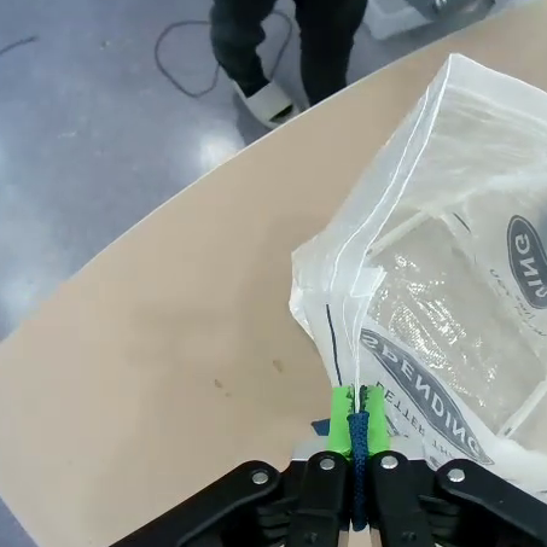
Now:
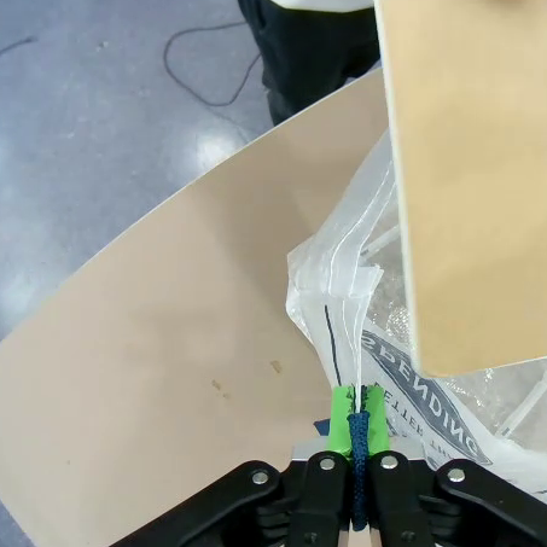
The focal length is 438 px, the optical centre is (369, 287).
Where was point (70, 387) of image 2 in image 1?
[73, 387]
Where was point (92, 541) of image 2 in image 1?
[94, 540]
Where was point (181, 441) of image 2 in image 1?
[184, 441]
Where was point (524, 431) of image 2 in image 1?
[526, 431]
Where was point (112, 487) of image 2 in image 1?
[115, 487]
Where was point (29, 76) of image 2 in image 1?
[30, 76]
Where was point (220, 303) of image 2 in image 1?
[222, 303]
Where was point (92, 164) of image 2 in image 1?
[93, 164]
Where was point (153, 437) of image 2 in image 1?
[156, 437]
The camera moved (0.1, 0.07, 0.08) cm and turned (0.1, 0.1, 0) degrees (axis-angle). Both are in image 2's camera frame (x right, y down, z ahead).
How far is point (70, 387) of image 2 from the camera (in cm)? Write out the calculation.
Same point in image 1: (73, 387)
Lens distortion: too large to triangulate
Estimated depth ~ 35.2 cm
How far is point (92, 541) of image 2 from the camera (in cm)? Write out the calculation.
Same point in image 1: (94, 540)
Lens distortion: too large to triangulate
Estimated depth ~ 34.1 cm
